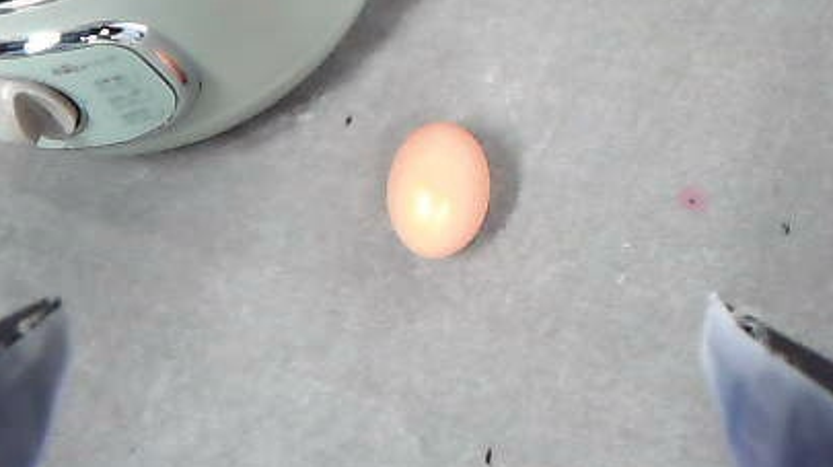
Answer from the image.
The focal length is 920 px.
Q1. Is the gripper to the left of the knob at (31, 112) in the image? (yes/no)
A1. No

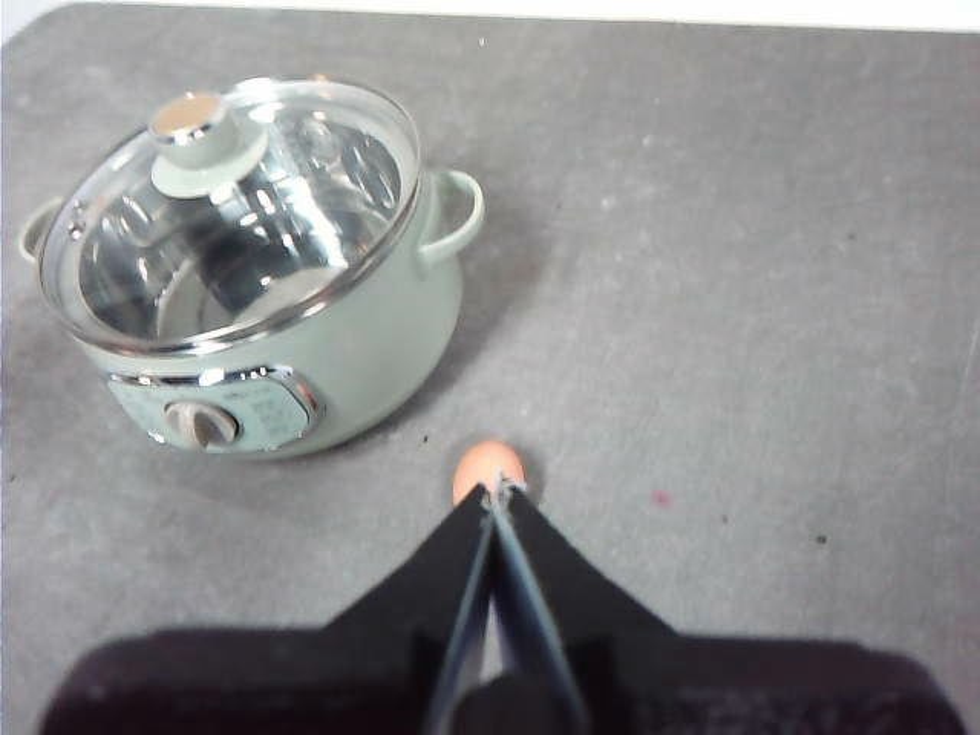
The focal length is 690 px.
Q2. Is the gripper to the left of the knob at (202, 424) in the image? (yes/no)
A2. No

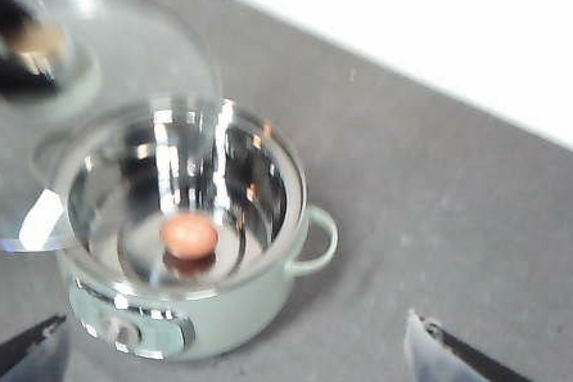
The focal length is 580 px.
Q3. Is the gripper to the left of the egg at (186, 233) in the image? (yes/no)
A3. No

